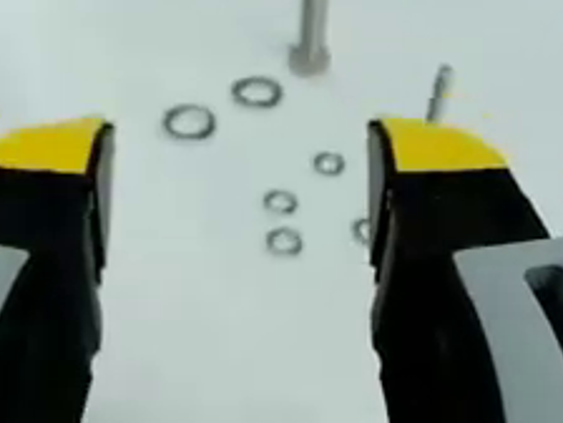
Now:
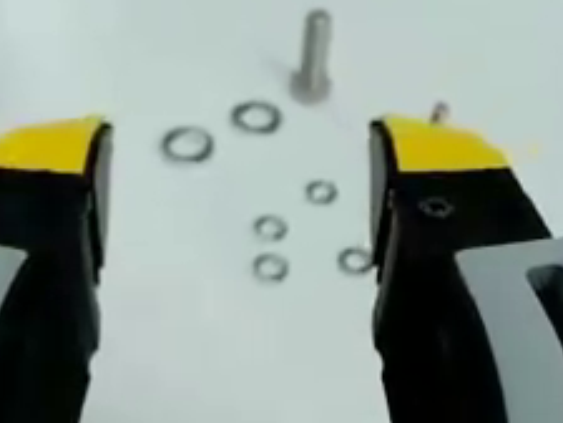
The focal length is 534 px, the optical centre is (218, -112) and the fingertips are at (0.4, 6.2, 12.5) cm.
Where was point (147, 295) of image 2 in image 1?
[151, 274]
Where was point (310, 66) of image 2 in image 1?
[308, 39]
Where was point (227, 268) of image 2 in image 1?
[233, 243]
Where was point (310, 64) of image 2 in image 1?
[308, 37]
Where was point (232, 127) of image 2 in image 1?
[232, 102]
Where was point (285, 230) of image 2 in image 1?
[295, 203]
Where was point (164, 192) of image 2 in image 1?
[167, 169]
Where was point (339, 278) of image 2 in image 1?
[353, 247]
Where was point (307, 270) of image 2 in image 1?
[318, 244]
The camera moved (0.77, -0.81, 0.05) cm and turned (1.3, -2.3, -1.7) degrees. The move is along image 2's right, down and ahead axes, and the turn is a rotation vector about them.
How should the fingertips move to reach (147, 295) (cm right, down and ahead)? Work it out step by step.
In image 1: (151, 274)
Lens distortion: too large to triangulate
Depth by eye ≈ 20.1 cm
Right of the camera ≈ -3.5 cm
Down from the camera ≈ 19.7 cm
Offset = (right, down, depth) - fingertips = (-3.5, 19.7, 20.1) - (0.4, 6.2, 12.5) = (-3.9, 13.5, 7.6) cm
Between the fingers? no
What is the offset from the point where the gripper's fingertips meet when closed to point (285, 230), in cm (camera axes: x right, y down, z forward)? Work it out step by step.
In image 1: (295, 203)
Lens distortion: too large to triangulate
Depth by eye ≈ 24.6 cm
Right of the camera ≈ 3.6 cm
Down from the camera ≈ 18.6 cm
Offset = (right, down, depth) - fingertips = (3.6, 18.6, 24.6) - (0.4, 6.2, 12.5) = (3.2, 12.4, 12.1) cm
Between the fingers? no
